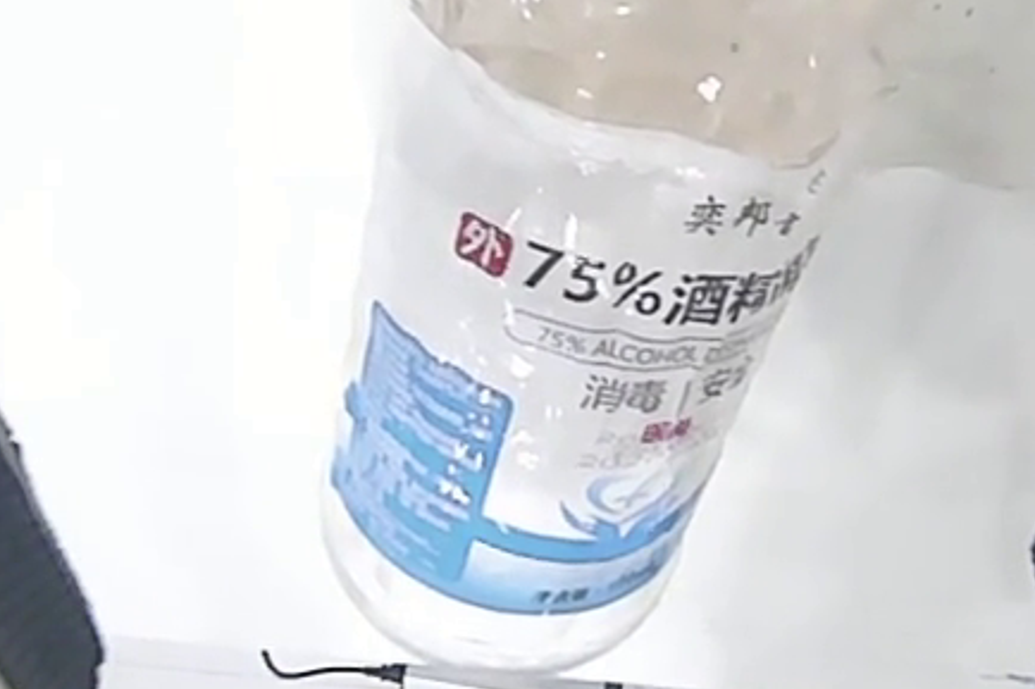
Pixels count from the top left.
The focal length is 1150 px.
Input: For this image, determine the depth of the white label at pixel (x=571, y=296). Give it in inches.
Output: Around 5.6in
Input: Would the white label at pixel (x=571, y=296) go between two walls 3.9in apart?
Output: Yes
